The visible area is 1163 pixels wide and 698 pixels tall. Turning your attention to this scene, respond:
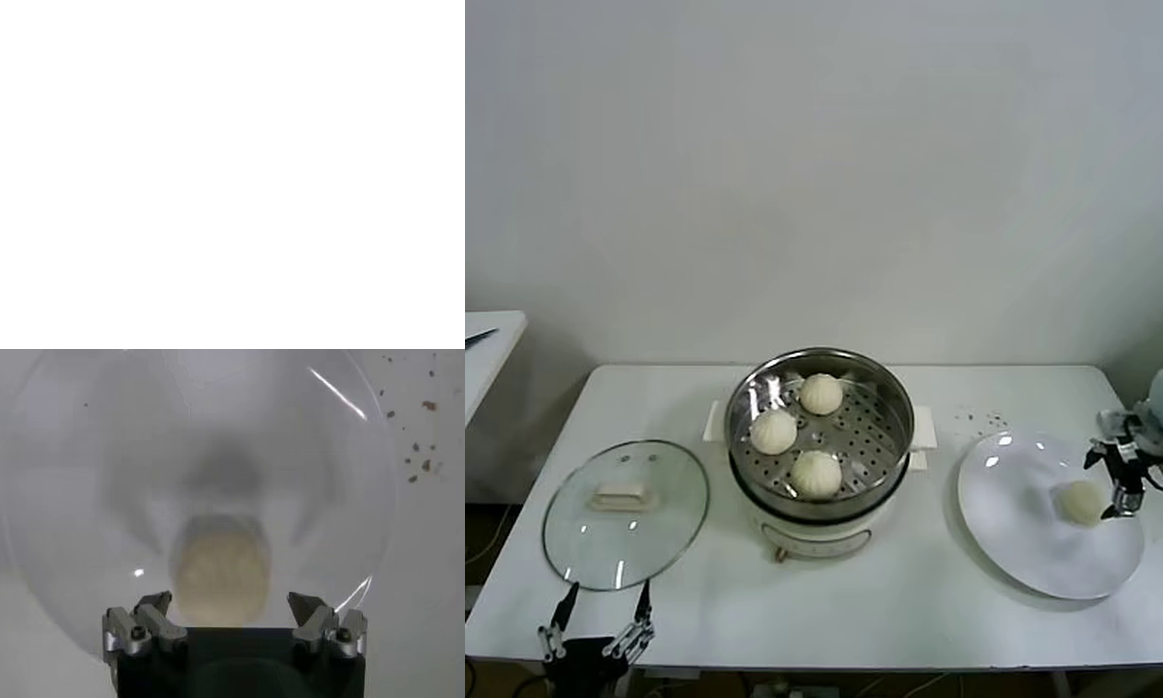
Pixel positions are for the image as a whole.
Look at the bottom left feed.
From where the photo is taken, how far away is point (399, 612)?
0.980 feet

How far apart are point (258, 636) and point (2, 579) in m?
0.212

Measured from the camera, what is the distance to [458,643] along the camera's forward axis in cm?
30.3

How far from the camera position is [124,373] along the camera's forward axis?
9.60 inches

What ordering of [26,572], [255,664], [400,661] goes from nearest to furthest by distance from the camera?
[255,664], [26,572], [400,661]

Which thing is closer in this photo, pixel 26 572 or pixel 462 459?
pixel 26 572

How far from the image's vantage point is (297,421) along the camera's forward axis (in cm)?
27.4

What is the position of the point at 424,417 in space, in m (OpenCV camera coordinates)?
(0.176, -0.097, 0.298)

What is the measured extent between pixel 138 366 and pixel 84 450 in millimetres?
79

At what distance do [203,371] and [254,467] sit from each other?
89 millimetres

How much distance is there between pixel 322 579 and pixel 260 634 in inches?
5.56

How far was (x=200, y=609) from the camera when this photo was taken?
26.4 cm

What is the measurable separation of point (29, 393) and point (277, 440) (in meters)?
0.197

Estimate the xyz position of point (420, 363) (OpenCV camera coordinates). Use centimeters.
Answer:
(17.0, -14.5, 29.5)

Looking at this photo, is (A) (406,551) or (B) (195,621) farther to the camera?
(A) (406,551)

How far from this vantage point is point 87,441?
0.242 m

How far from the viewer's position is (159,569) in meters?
0.257

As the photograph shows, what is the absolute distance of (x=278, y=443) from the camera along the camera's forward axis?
0.273 metres

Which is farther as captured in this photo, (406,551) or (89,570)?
(406,551)

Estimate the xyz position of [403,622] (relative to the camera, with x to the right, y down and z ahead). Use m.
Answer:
(0.159, 0.092, 0.299)

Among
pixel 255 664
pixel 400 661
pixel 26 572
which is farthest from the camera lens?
pixel 400 661

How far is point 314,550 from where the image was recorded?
284 millimetres

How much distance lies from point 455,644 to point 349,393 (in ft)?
0.822
